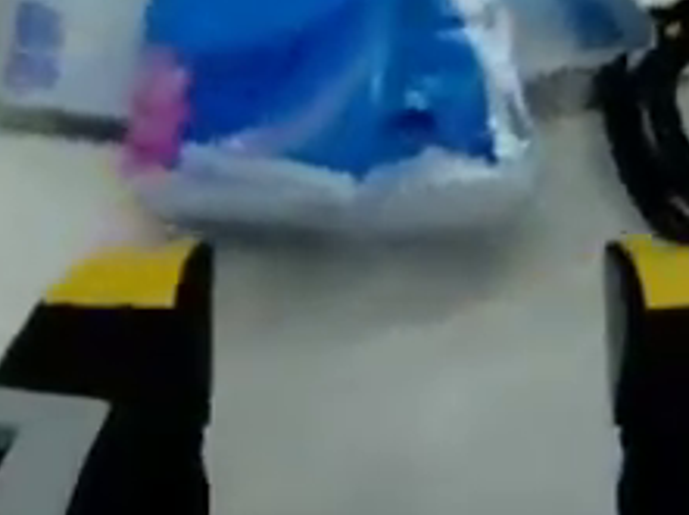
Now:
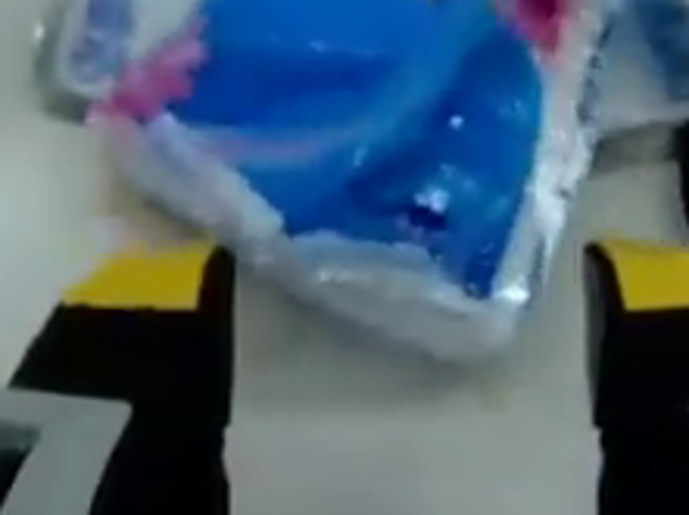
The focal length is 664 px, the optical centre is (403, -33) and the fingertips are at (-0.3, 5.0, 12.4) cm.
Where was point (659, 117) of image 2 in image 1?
[575, 64]
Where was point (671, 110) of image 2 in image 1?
[588, 57]
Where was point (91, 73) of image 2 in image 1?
[24, 84]
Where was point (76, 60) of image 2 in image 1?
[9, 75]
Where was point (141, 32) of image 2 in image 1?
[69, 42]
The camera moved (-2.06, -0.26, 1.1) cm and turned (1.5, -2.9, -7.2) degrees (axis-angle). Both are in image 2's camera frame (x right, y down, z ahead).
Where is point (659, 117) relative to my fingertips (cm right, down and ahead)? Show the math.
Match in image 1: (575, 64)
Lens distortion: too large to triangulate
Depth: about 19.7 cm
Right of the camera: about 8.2 cm
Down from the camera: about 4.8 cm
Offset = (right, down, depth) - fingertips = (8.2, 4.8, 19.7) - (-0.3, 5.0, 12.4) = (8.5, -0.2, 7.3) cm
Is that point where the fingertips would close? no
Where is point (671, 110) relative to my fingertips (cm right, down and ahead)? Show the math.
Match in image 1: (588, 57)
Lens distortion: too large to triangulate
Depth: about 20.1 cm
Right of the camera: about 8.8 cm
Down from the camera: about 4.7 cm
Offset = (right, down, depth) - fingertips = (8.8, 4.7, 20.1) - (-0.3, 5.0, 12.4) = (9.1, -0.3, 7.7) cm
Is that point where the fingertips would close? no
